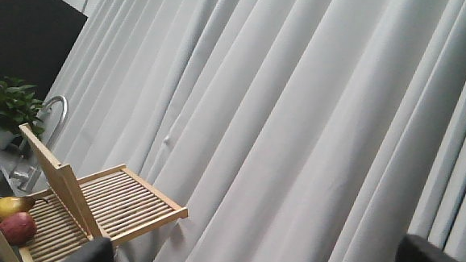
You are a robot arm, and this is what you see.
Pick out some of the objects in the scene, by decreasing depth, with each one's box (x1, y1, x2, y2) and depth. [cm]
1. green potted plant: [0, 77, 44, 149], 198.8 cm
2. yellow fruit: [0, 196, 36, 220], 97.1 cm
3. red apple: [0, 212, 37, 246], 89.3 cm

